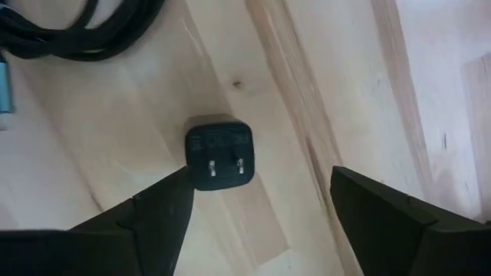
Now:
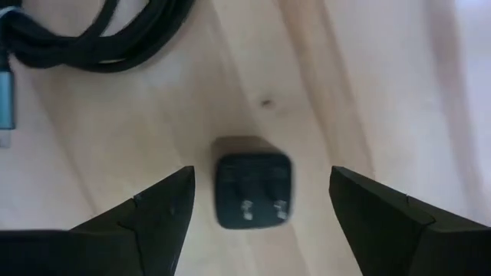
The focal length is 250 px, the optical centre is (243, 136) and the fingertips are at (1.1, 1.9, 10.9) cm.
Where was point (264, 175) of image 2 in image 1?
[228, 142]
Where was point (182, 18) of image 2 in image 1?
[157, 11]
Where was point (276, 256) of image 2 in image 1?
[251, 216]
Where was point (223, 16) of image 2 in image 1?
[194, 8]
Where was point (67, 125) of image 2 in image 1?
[56, 109]
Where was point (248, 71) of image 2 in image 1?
[219, 56]
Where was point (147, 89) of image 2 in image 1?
[128, 74]
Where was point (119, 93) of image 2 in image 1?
[102, 79]
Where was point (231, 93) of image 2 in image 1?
[204, 75]
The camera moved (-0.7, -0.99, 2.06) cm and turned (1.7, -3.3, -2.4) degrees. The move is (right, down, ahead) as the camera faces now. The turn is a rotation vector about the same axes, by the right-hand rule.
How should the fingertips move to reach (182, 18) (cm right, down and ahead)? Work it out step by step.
Same point in image 1: (157, 11)
Lens distortion: small
Without the rotation = (157, 11) rotated by (-1.7, 3.3, 2.4) degrees = (179, 19)
Parallax in x = 179 − 182 = -3 px, too small to triangulate
Estimated depth ≈ 12.3 cm
Right of the camera = (x − centre x) × depth ÷ focal length = (182 − 243) × 12.3 ÷ 250 = -3.0 cm
Down from the camera = (y − centre y) × depth ÷ focal length = (18 − 136) × 12.3 ÷ 250 = -5.8 cm
From the fingertips = (right, down, depth) − fingertips = (-3.0, -5.8, 12.3) − (1.1, 1.9, 10.9) = (-4.1, -7.7, 1.4) cm
Between the fingers? no
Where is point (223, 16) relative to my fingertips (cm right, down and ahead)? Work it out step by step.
Same point in image 1: (194, 8)
Lens distortion: small
Without the rotation = (194, 8) rotated by (-1.7, 3.3, 2.4) degrees = (214, 17)
Parallax in x = 214 − 223 = -9 px, too small to triangulate
Estimated depth ≈ 13.3 cm
Right of the camera = (x − centre x) × depth ÷ focal length = (223 − 243) × 13.3 ÷ 250 = -1.1 cm
Down from the camera = (y − centre y) × depth ÷ focal length = (16 − 136) × 13.3 ÷ 250 = -6.4 cm
From the fingertips = (right, down, depth) − fingertips = (-1.1, -6.4, 13.3) − (1.1, 1.9, 10.9) = (-2.2, -8.3, 2.4) cm
Between the fingers? no
